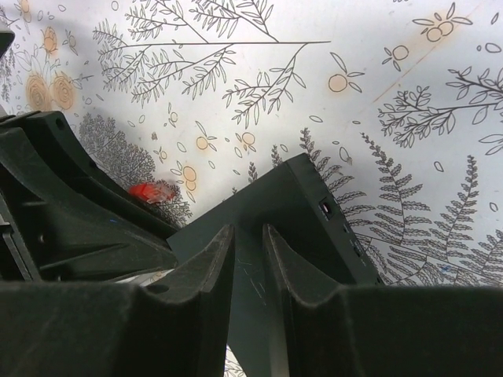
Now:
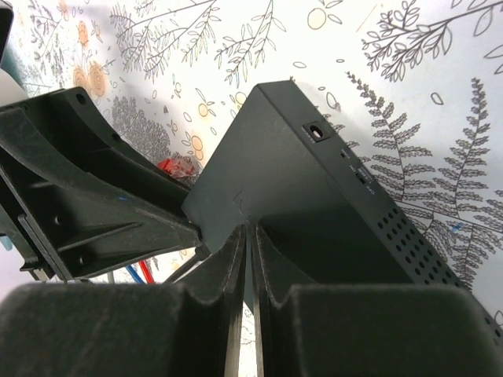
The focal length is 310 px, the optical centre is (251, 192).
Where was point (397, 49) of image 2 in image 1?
[409, 122]
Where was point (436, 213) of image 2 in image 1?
[429, 256]
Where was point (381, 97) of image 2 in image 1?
[391, 158]
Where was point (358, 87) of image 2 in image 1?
[371, 147]
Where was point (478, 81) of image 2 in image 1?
[472, 158]
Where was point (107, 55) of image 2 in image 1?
[82, 69]
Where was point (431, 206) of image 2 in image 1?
[425, 250]
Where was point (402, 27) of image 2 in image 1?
[415, 106]
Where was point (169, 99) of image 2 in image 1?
[160, 126]
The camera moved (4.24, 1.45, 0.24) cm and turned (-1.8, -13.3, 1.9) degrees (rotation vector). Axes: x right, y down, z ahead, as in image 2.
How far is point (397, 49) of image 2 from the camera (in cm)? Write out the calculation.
Same point in image 1: (409, 122)
Lens distortion: small
With the camera's turn undone = (409, 122) rotated by (1.8, 13.3, -1.9) degrees = (513, 91)
Disparity in x = 513 - 397 = 116 px
Pixels from centre = 513 - 251 = 262 px
Depth = (focal length × move right - pixels from centre × move ahead) / disparity = (310 × 4.24 - 262 × 0.24) / 116 = (1314.4 - 62.88) / 116 = 1251.52 / 116 = 10.8 cm
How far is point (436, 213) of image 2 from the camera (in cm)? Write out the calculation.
Same point in image 1: (429, 256)
Lens distortion: small
With the camera's turn undone = (429, 256) rotated by (1.8, 13.3, -1.9) degrees = (542, 249)
Disparity in x = 542 - 436 = 106 px
Pixels from centre = 542 - 251 = 291 px
Depth = (focal length × move right - pixels from centre × move ahead) / disparity = (310 × 4.24 - 291 × 0.24) / 106 = (1314.4 - 69.84) / 106 = 1244.56 / 106 = 11.7 cm
